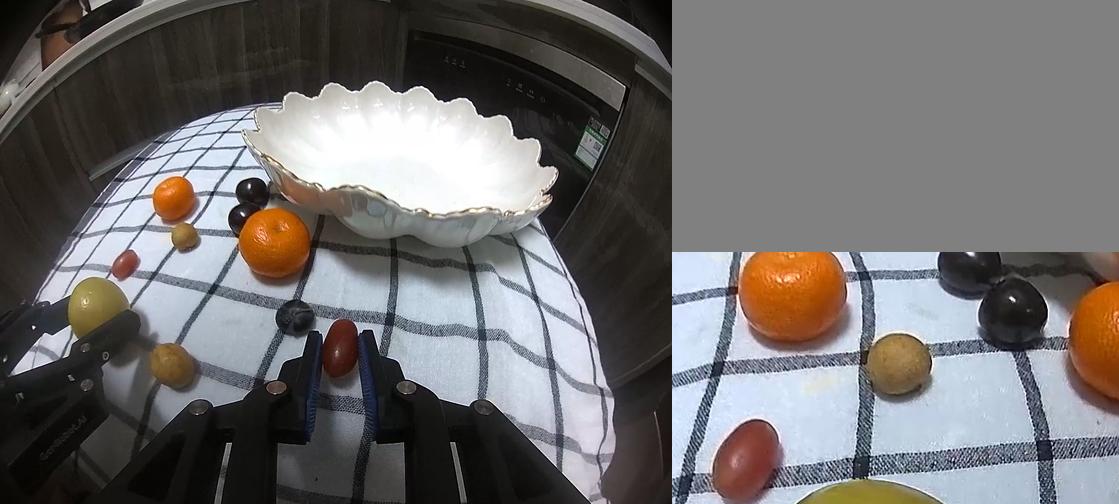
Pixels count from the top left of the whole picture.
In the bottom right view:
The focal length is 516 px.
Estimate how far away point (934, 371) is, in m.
0.198
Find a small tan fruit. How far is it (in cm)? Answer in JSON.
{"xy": [899, 363], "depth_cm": 18.0}
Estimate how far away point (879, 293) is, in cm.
22.9
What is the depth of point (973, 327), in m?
0.213
